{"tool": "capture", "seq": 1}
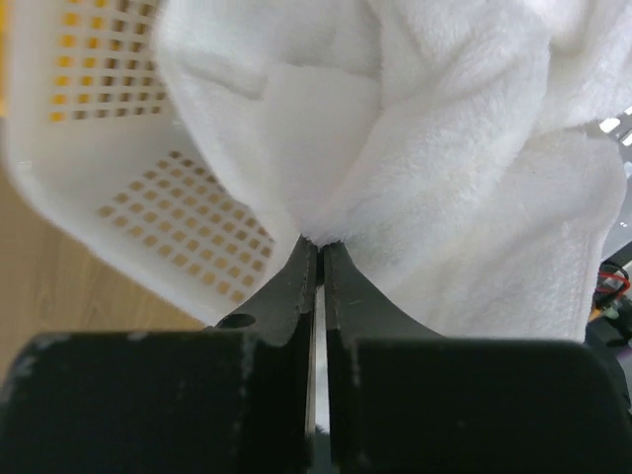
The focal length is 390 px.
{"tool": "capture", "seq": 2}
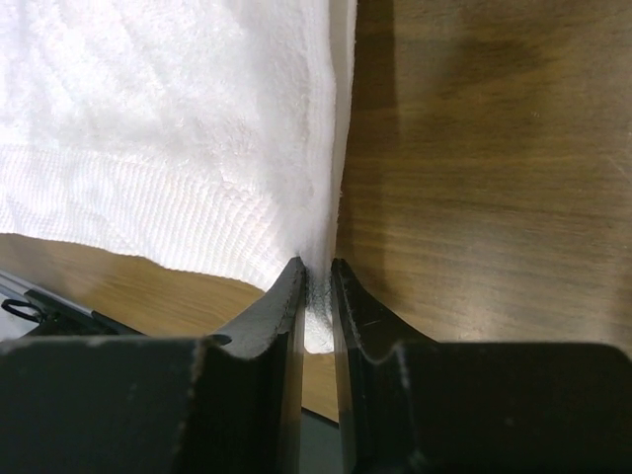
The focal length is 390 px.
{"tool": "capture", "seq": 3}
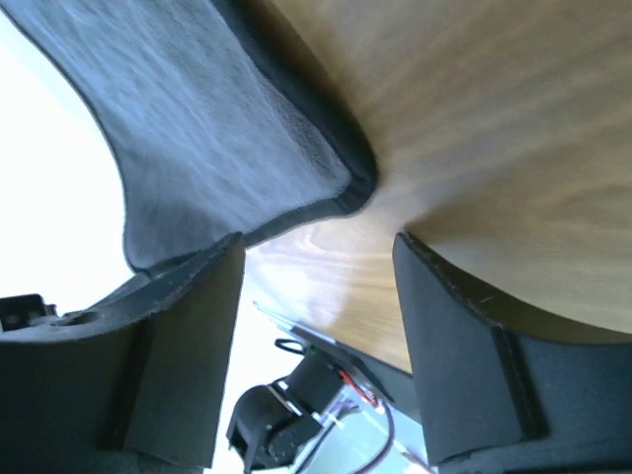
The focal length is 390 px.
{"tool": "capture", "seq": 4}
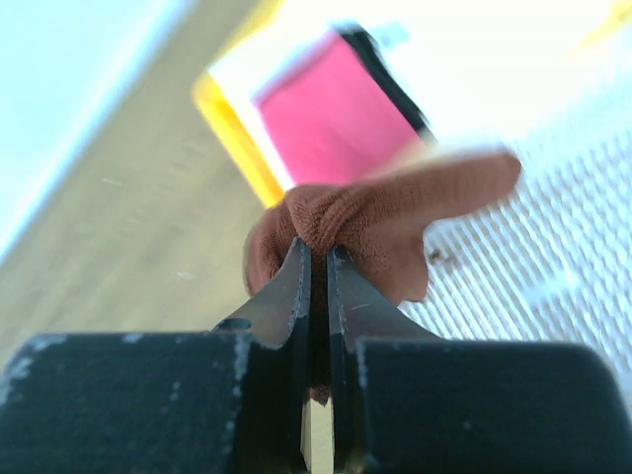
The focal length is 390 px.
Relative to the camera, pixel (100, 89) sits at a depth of 22.2 in.
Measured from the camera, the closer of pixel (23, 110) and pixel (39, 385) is pixel (39, 385).
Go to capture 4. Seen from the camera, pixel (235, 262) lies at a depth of 19.9 in.
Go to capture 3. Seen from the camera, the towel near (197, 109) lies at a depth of 7.2 in.
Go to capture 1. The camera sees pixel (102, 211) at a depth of 9.6 in.
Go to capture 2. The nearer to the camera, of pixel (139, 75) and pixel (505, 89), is pixel (505, 89).
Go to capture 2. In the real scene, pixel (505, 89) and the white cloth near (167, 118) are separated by 5.7 in, point to point.
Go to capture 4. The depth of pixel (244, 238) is 19.8 in.
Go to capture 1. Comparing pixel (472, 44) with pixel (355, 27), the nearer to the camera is pixel (472, 44).
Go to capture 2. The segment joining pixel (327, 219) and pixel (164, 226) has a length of 4.4 in.
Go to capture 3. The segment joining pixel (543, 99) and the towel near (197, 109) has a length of 6.0 in.
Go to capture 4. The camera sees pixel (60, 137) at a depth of 23.2 in.
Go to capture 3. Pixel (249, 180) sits 7.8 in from the camera.
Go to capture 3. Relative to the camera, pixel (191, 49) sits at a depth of 5.8 in.
